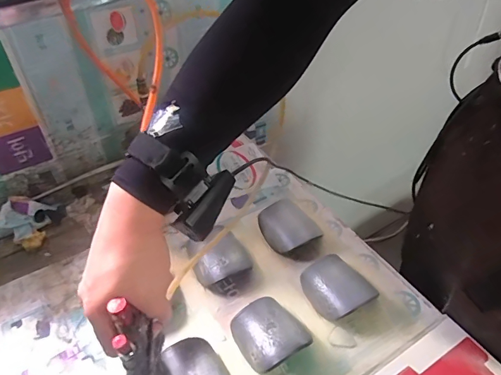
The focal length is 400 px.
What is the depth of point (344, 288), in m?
0.536
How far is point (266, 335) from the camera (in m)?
0.489
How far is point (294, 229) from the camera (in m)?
0.612
